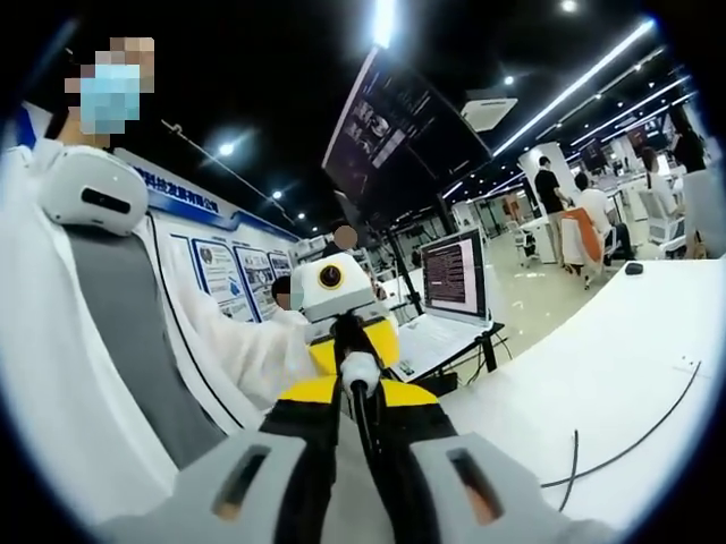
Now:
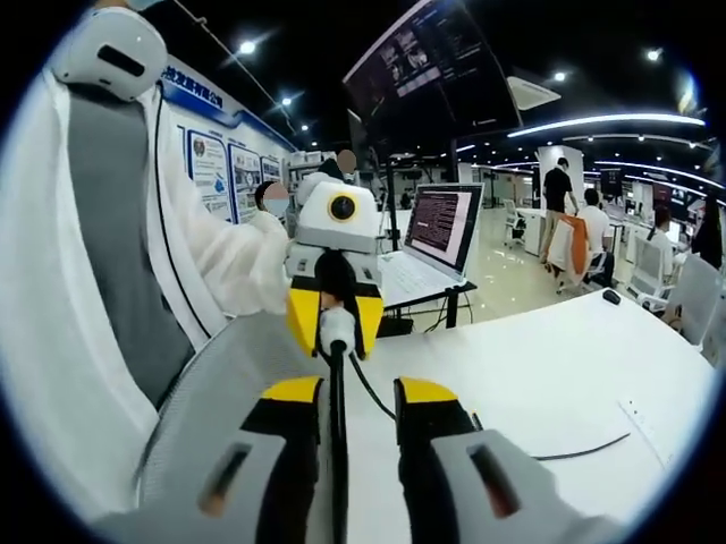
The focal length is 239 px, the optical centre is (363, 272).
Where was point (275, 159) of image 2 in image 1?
[281, 252]
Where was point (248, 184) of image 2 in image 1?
[262, 282]
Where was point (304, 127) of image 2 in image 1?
[301, 215]
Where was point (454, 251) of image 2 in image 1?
[472, 299]
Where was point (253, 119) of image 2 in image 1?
[250, 218]
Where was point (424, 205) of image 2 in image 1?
[433, 264]
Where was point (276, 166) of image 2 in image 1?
[284, 258]
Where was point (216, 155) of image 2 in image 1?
[224, 260]
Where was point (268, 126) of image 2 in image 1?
[266, 222]
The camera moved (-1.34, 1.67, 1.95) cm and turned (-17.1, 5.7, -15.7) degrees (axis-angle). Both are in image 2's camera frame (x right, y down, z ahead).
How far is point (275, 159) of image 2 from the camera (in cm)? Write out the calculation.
Same point in image 1: (281, 252)
Lens distortion: too large to triangulate
Depth ≈ 336.1 cm
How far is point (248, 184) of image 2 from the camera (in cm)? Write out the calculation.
Same point in image 1: (262, 282)
Lens distortion: too large to triangulate
Depth ≈ 252.9 cm
